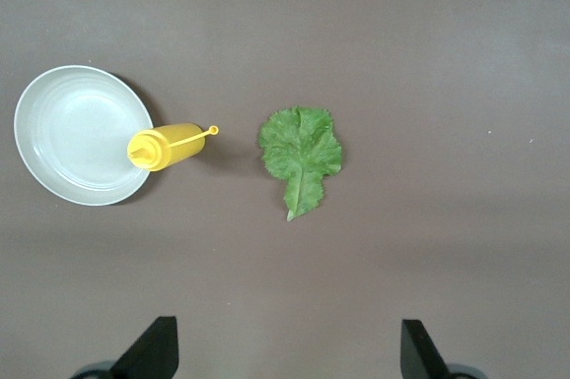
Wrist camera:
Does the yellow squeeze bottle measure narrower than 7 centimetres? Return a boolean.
True
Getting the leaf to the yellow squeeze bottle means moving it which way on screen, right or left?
Left
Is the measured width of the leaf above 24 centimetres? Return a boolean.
False
